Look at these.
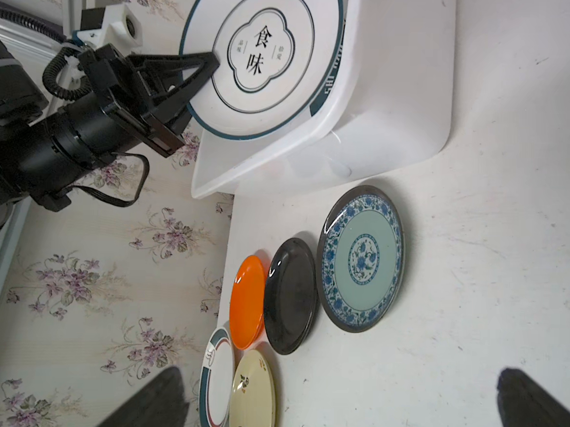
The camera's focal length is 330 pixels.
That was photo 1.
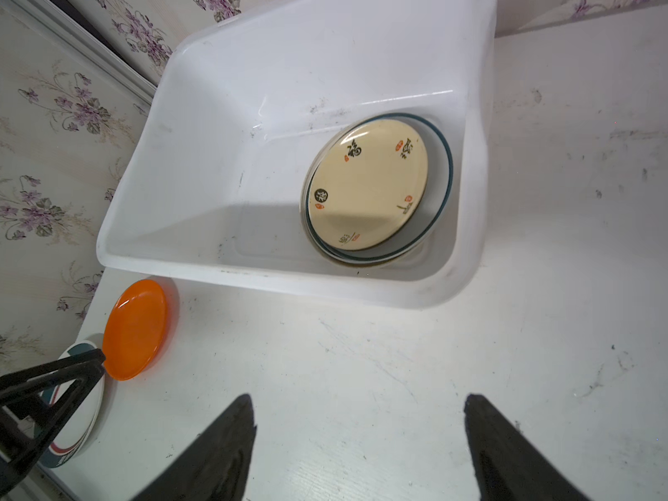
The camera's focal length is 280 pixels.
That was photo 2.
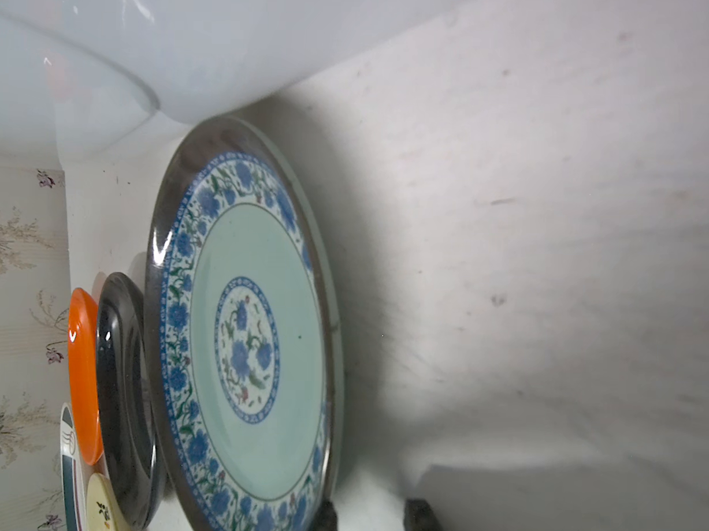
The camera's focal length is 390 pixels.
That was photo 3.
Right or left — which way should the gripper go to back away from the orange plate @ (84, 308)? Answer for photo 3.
right
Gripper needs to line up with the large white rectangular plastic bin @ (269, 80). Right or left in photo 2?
left
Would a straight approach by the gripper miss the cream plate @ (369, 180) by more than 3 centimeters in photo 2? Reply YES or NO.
NO
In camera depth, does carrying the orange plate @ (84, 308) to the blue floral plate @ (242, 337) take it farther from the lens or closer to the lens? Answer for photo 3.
closer
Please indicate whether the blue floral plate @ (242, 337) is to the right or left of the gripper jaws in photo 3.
left
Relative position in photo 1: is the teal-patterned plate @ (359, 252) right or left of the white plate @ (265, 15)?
right
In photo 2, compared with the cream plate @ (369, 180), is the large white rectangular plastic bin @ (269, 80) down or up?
up
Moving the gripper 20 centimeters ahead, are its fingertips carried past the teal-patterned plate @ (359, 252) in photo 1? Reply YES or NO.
NO
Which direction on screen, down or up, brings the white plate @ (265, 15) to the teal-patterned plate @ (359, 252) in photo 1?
down
